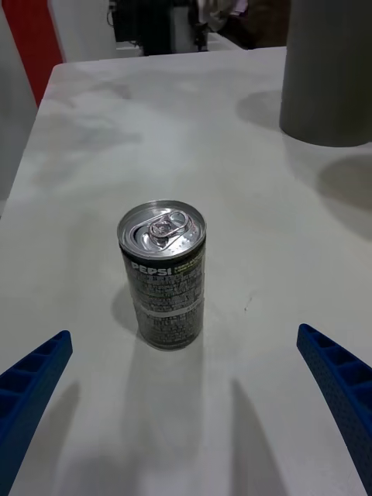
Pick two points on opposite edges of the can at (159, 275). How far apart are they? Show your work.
Physical size ≈ 4.8 cm
Endpoints: (126, 275), (204, 275)
Size in the image = 204 − 126 = 78 px
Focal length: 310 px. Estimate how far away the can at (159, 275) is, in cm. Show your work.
Distance from the camera = focal length × physical size / size in the image = 310 × 4.8 / 78 = 19.1 cm
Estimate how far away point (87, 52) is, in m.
2.333
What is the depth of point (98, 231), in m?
0.330
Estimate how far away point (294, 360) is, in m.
0.221
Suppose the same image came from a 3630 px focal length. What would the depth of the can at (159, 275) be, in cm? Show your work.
Distance from the camera = focal length × physical size / size in the image = 3630 × 4.8 / 78 = 223.4 cm
